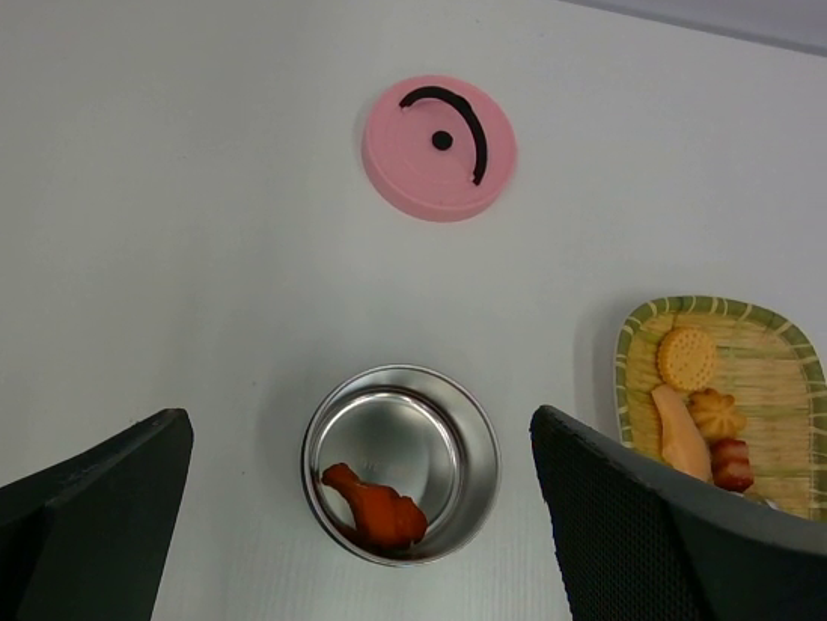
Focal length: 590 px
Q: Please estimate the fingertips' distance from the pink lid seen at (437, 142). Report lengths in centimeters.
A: 36.3 cm.
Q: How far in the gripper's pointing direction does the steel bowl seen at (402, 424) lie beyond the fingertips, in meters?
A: 0.137 m.
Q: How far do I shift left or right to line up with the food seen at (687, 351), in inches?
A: Right 9.6 in.
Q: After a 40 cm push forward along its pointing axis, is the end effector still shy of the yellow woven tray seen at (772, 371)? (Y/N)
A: N.
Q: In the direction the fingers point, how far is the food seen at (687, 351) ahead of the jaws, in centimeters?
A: 19.6 cm.
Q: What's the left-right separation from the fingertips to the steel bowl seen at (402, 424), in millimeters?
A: Right 32 mm.
